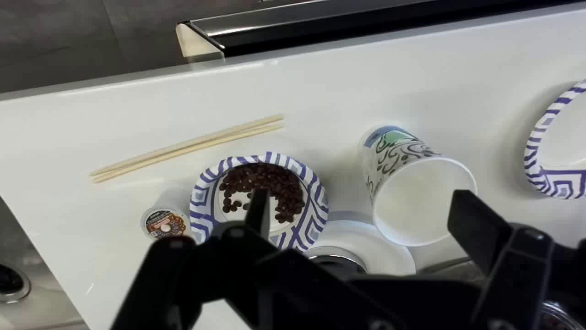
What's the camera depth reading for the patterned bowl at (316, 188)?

around 35.2 cm

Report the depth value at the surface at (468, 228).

around 14.3 cm

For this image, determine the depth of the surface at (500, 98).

around 36.2 cm

